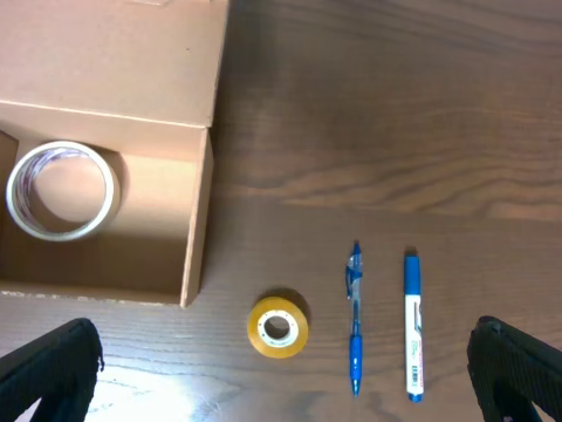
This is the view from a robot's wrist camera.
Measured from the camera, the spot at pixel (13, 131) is 334mm away.
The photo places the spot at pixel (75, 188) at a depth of 360mm.
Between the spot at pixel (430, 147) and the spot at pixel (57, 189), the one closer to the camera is the spot at pixel (57, 189).
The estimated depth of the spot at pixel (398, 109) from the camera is 413mm.
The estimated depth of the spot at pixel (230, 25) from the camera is 403mm.
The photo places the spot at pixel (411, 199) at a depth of 402mm.
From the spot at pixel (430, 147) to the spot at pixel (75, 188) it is 365mm.
